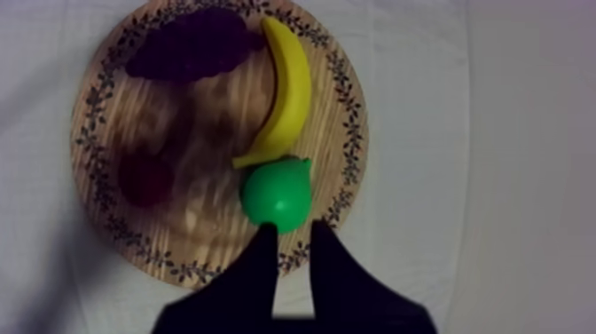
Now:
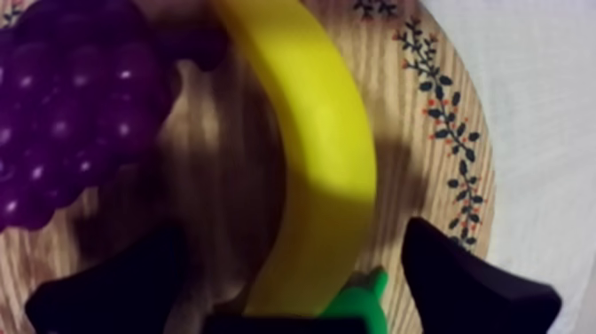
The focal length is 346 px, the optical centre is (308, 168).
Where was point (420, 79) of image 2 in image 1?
[334, 75]
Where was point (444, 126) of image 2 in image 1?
[343, 97]
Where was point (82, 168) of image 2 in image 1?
[219, 62]
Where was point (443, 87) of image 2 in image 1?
[344, 81]
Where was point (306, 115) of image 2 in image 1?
[290, 69]
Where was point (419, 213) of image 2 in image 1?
[329, 134]
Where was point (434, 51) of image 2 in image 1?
[342, 65]
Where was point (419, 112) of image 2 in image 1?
[332, 88]
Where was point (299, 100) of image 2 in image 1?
[289, 64]
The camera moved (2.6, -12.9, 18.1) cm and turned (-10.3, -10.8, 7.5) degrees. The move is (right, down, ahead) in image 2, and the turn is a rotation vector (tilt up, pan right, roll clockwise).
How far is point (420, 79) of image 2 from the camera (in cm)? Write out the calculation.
Match in image 1: (334, 75)
Lens distortion: too large to triangulate
Estimated depth ≈ 14.4 cm
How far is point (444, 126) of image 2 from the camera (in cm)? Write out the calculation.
Match in image 1: (343, 97)
Lens distortion: too large to triangulate
Estimated depth ≈ 15.2 cm
